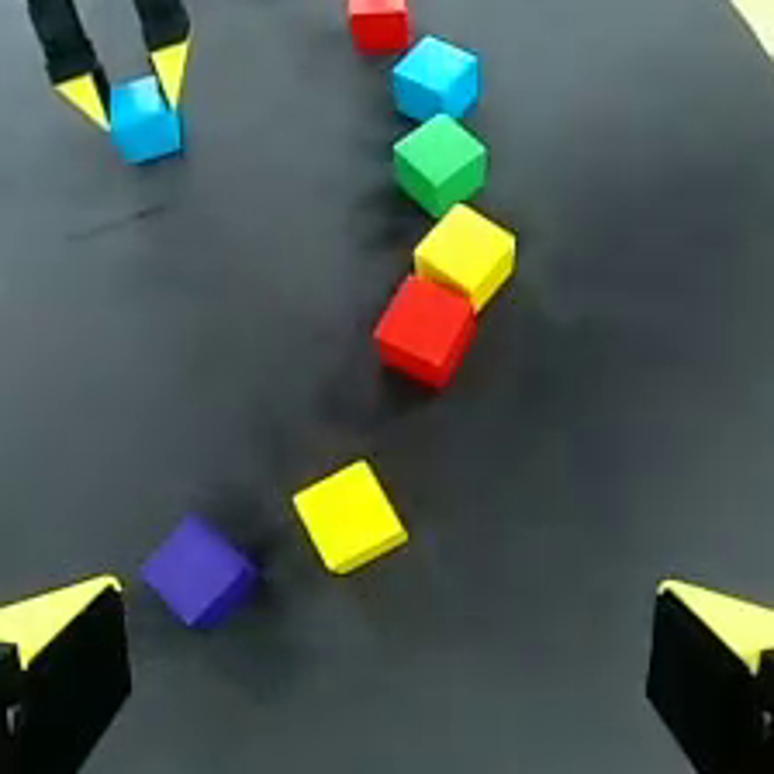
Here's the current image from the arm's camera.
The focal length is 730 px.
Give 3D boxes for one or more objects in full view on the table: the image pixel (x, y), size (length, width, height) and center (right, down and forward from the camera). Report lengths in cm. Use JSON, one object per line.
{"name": "green cube", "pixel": [440, 164], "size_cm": [3.6, 3.4, 2.9], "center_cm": [2.4, -9.6, 31.9]}

